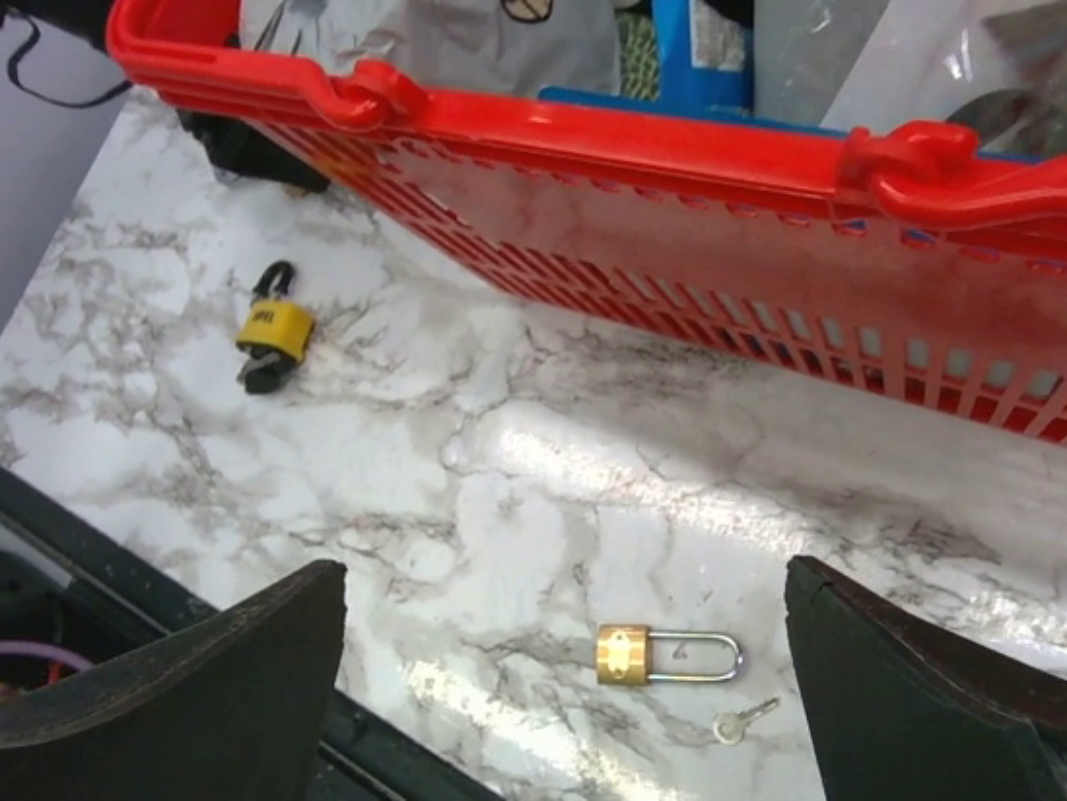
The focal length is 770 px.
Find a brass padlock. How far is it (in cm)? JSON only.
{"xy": [624, 646], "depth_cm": 38.3}
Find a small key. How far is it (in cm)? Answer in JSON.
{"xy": [729, 724], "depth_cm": 36.6}
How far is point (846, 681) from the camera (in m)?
0.112
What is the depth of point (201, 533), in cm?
52.9
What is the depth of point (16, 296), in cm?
70.8
